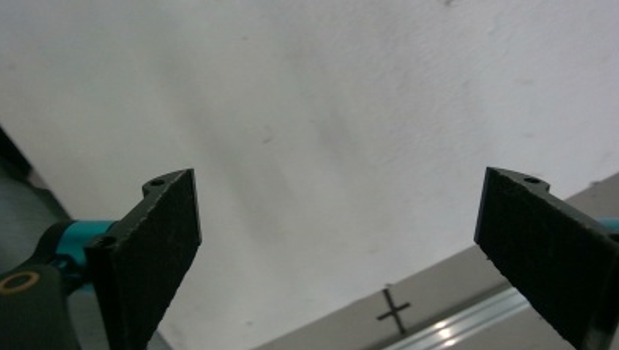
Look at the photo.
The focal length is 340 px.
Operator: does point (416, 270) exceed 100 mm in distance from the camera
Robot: yep
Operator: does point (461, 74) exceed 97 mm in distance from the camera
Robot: yep
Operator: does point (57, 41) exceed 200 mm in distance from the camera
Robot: nope
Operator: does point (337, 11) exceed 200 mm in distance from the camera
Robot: nope
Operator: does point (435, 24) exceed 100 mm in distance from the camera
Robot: yep
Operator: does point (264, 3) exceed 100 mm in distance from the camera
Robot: yep
